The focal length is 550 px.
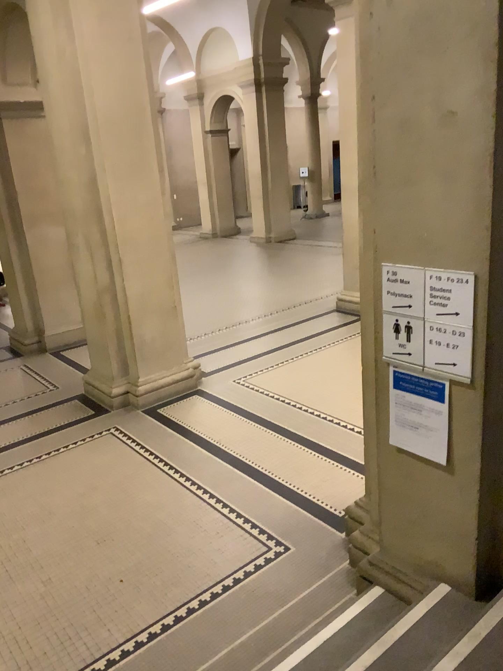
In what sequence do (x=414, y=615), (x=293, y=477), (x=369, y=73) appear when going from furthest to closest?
(x=293, y=477), (x=414, y=615), (x=369, y=73)

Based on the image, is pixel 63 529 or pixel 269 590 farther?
pixel 63 529

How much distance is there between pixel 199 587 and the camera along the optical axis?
3.16 meters

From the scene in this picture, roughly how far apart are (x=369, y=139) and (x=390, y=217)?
351mm

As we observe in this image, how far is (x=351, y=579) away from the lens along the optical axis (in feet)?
10.2

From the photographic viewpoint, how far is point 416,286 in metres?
2.33

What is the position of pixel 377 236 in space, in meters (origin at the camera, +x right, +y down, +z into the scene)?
(0.55, -0.40, 2.42)

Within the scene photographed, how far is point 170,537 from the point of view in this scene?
361 centimetres

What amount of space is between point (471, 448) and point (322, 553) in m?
1.46

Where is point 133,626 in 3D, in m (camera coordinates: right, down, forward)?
(-0.61, 1.56, 2.91)

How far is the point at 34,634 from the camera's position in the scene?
2.93 meters

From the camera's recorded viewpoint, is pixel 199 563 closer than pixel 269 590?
No

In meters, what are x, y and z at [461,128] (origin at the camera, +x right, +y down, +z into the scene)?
(0.76, -0.72, 2.00)

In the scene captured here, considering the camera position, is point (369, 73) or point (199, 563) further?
point (199, 563)

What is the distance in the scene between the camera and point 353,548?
10.1ft

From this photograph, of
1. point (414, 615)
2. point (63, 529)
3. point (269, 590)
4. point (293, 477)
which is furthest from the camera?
point (293, 477)

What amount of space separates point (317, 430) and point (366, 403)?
223 cm

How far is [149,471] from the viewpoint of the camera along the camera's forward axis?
4418mm

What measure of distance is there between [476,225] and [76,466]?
3714 millimetres

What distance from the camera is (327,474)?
13.8 ft

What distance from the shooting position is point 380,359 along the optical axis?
2.61 meters

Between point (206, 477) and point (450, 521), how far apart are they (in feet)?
7.18

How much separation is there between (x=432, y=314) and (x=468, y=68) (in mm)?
926
